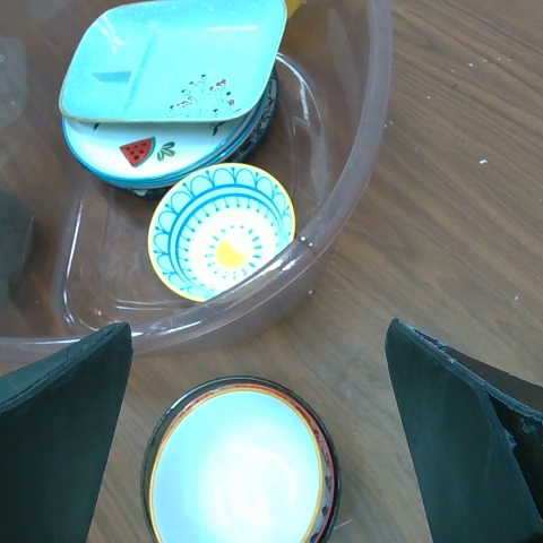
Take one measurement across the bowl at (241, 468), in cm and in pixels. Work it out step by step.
Physical size ≈ 12.5 cm
Edges: (144, 459), (336, 459)
Size in the image = 336 - 144 = 192 px
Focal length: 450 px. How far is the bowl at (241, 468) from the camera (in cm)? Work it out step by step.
Depth = focal length · physical size / size in the image = 450 · 12.5 / 192 = 29.3 cm
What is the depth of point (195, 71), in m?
0.402
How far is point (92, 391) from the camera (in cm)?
11.6
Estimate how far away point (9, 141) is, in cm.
50.2
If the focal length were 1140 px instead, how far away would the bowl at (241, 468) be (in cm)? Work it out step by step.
Depth = focal length · physical size / size in the image = 1140 · 12.5 / 192 = 74.2 cm
